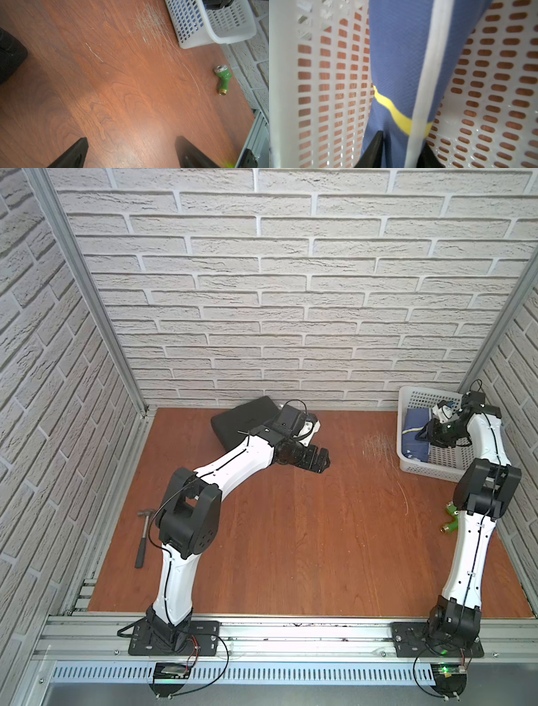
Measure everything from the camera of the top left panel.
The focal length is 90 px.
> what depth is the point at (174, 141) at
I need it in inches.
10.0
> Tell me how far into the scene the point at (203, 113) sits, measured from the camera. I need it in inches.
12.2
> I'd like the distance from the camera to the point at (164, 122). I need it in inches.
10.0
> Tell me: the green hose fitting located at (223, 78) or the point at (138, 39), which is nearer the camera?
point at (138, 39)
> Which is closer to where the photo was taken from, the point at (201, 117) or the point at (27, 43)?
point at (27, 43)
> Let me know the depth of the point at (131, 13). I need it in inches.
10.6
